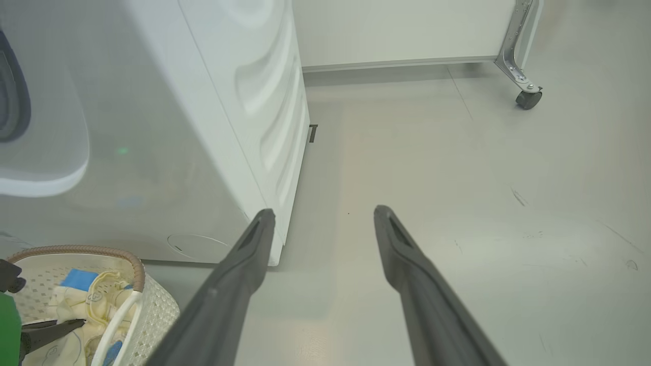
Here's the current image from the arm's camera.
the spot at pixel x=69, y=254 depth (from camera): 36.6 cm.
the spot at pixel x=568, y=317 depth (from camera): 35.6 cm.
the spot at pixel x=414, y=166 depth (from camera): 58.8 cm.
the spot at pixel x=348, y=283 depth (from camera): 42.7 cm.
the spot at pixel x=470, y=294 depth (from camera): 39.4 cm.
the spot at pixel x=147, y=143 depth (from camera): 22.2 cm.
